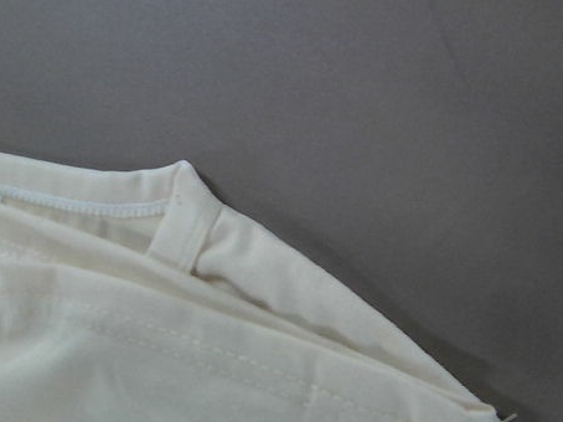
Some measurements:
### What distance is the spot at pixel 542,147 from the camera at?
Around 16.9 cm

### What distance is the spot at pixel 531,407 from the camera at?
Around 16.9 cm

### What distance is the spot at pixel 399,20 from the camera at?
Around 18.1 cm

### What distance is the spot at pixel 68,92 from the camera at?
Around 21.3 cm

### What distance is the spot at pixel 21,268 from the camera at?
Around 20.5 cm

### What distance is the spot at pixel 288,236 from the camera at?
Around 18.9 cm

